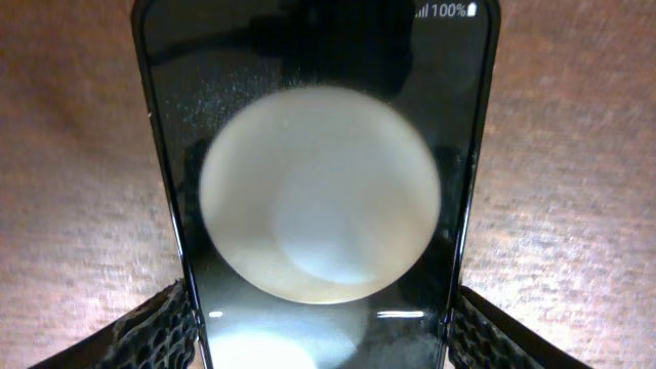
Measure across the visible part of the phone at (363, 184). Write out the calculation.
True size: about 7.3 cm
Endpoints: (165, 184), (473, 184)
Size in pixels = 473 - 165 = 308 px
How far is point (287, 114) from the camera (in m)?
0.068
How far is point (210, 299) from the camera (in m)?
0.085
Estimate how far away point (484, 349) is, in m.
0.078
